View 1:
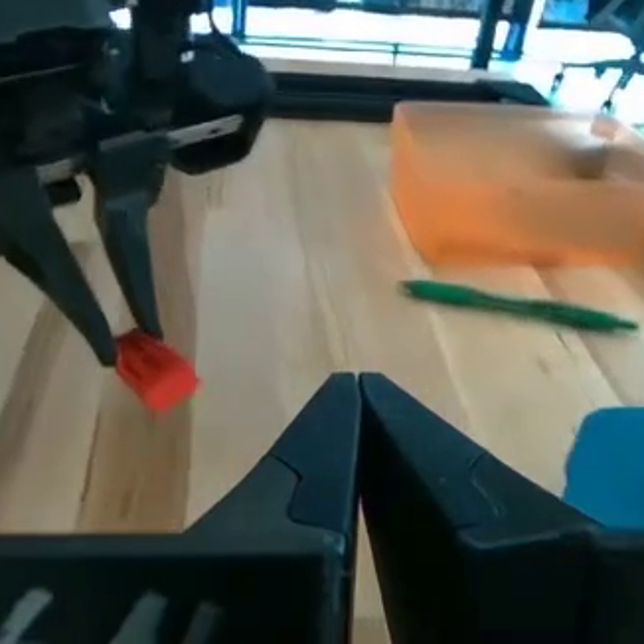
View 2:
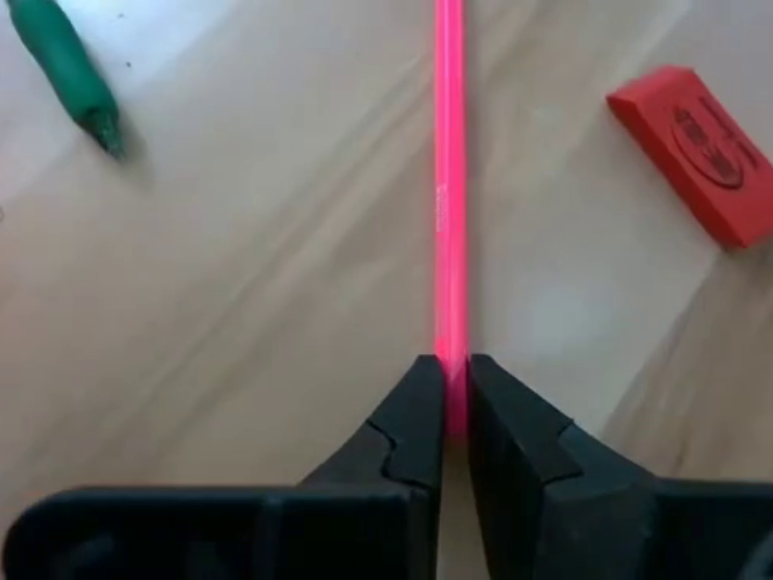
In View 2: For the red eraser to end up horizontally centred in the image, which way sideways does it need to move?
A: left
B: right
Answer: A
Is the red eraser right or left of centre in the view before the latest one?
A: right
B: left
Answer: B
